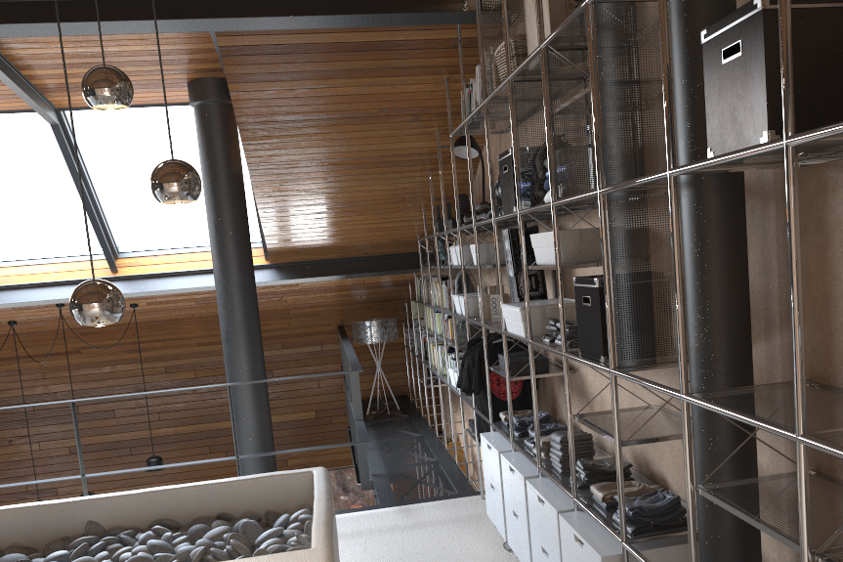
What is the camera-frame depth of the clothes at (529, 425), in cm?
470.3
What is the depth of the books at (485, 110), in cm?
508.0
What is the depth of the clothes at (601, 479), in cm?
362.2
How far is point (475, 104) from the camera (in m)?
4.970
